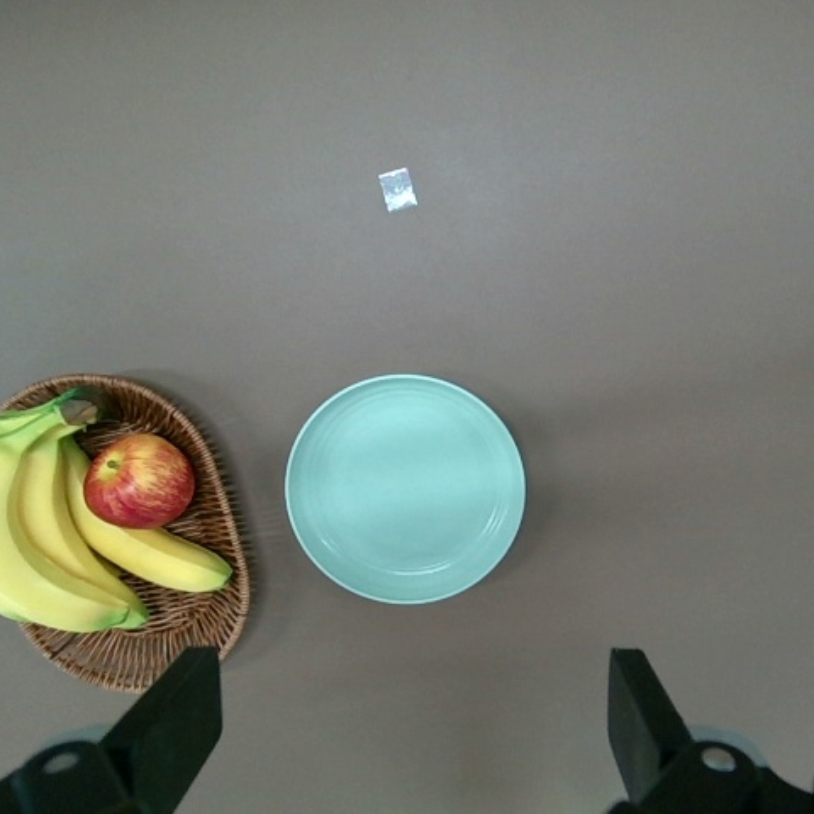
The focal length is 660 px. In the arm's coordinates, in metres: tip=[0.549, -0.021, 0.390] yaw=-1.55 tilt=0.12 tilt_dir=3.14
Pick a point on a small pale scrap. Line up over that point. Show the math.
Small pale scrap: at (397, 187)
Going straight down, the gripper lands at: (446, 393)
Offset right in the image ≈ -0.036 m
Offset up in the image ≈ 0.164 m
Image right, in the arm's axes = (cos(yaw), sin(yaw)) = (cos(-1.55), sin(-1.55)) = (0.021, -1.000)
Image up, in the arm's axes = (-sin(yaw), cos(yaw)) = (1.000, 0.021)
Move = offset right × image right + offset up × image up = -0.036 × (0.021, -1.000) + 0.164 × (1.000, 0.021) = (0.163, 0.039) m
Target = tip + move = (0.549, -0.021) + (0.163, 0.039) = (0.712, 0.018) m
Distance to move = √(0.163² + 0.039²) = 0.168 m
Lined up already (within 0.02 m)? 0.168 ≥ 0.02, so no
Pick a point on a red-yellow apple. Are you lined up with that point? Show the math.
Red-yellow apple: at (141, 482)
Going straight down, the gripper lands at: (446, 393)
Offset right in the image ≈ -0.227 m
Offset up in the image ≈ -0.050 m
Image right, in the arm's axes = (cos(yaw), sin(yaw)) = (cos(-1.55), sin(-1.55)) = (0.021, -1.000)
Image up, in the arm's axes = (-sin(yaw), cos(yaw)) = (1.000, 0.021)
Move = offset right × image right + offset up × image up = -0.227 × (0.021, -1.000) + (-0.050) × (1.000, 0.021) = (-0.055, 0.226) m
Target = tip + move = (0.549, -0.021) + (-0.055, 0.226) = (0.494, 0.205) m
Distance to move = √((-0.055)² + 0.226²) = 0.233 m
Lined up (within 0.02 m)? 0.233 ≥ 0.02, so no
